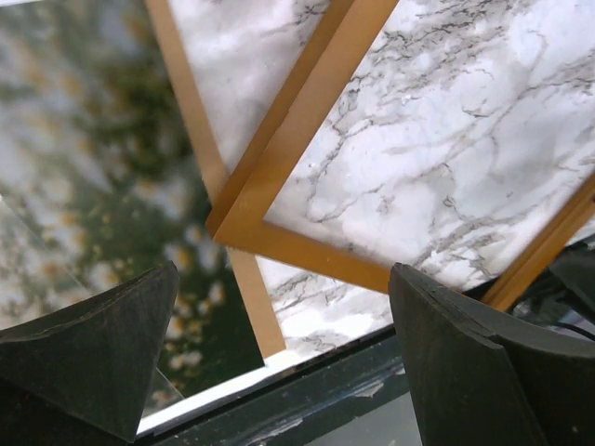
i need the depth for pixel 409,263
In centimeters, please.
31
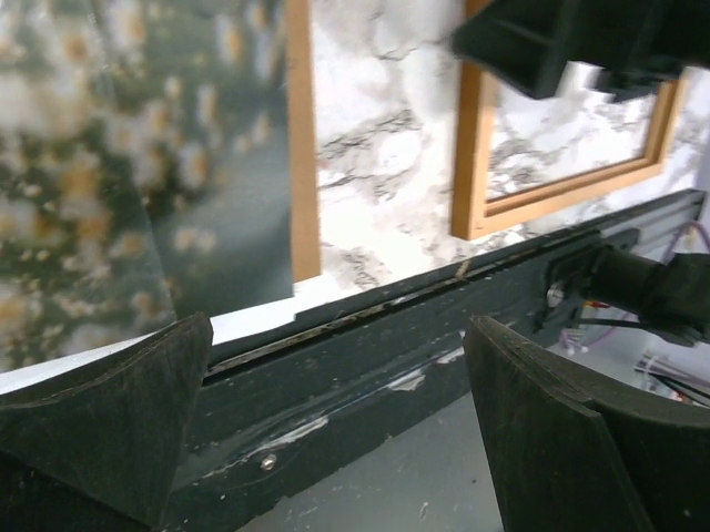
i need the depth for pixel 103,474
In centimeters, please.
8
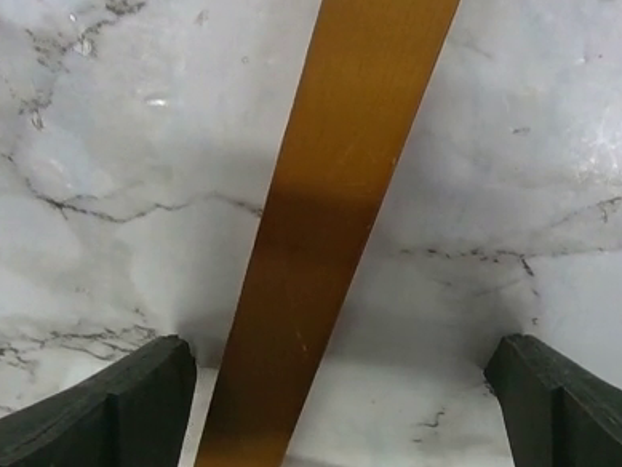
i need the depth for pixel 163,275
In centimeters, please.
15
